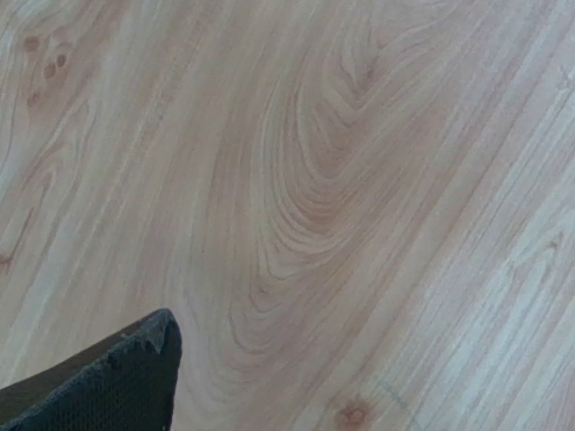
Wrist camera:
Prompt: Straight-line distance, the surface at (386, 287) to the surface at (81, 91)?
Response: ~12.9 cm

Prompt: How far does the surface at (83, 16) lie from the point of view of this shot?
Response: ~27.8 cm

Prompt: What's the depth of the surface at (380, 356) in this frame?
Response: ~28.3 cm

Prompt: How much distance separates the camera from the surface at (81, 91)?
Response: ~28.1 cm

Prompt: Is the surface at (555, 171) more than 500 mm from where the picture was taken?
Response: no

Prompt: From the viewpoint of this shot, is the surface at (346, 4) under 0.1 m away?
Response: no

